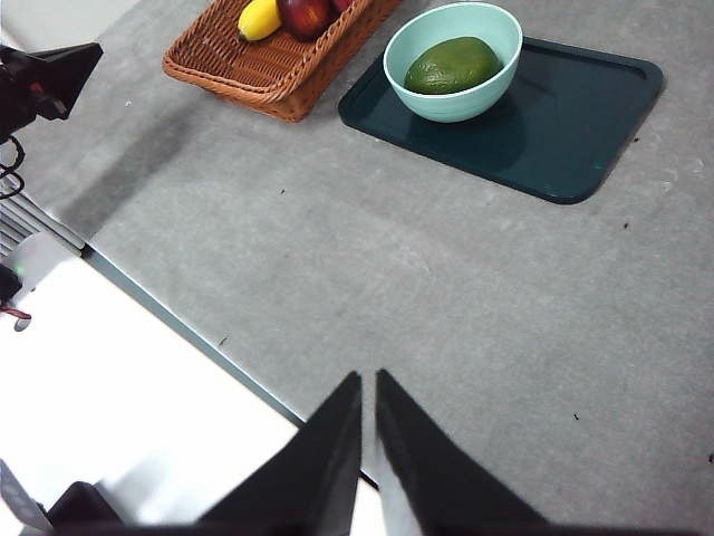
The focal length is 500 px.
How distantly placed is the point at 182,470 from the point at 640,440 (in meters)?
0.31

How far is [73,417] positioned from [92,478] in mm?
59

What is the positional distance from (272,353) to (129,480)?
138 mm

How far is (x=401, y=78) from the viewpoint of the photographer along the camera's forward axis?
46.1cm

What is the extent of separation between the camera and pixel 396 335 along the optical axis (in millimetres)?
381

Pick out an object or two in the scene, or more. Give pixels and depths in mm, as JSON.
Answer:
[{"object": "dull dark-green avocado", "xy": [451, 65], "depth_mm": 432}, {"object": "dark tray", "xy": [580, 123], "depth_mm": 429}]

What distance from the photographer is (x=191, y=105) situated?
1.960ft

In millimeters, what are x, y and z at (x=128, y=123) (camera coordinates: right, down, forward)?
(-287, -173, 613)

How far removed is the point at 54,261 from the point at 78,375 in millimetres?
147

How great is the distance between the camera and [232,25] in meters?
0.59

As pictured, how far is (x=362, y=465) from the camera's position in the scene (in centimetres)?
33.9

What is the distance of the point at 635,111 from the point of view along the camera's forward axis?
0.42 meters

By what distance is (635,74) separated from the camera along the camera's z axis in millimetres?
440

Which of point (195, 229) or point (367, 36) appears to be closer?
point (195, 229)

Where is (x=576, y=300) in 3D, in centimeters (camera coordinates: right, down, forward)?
(14.9, 2.4, 35.8)

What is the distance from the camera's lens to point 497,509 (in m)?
0.07

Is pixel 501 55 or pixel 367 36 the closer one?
pixel 501 55

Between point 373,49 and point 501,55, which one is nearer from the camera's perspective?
point 501,55
